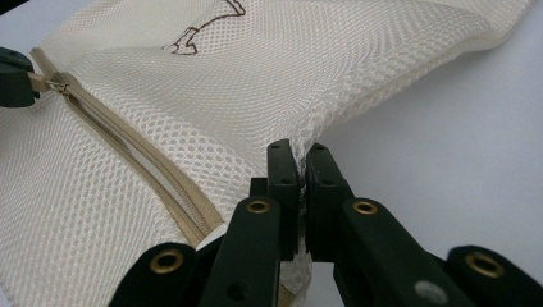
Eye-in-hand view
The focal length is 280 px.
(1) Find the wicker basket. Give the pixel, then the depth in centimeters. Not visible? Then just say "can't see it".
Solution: can't see it
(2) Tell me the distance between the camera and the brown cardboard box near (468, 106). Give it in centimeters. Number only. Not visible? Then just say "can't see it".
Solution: can't see it
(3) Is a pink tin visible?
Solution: no
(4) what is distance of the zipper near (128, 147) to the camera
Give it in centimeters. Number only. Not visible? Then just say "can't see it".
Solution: 15.2
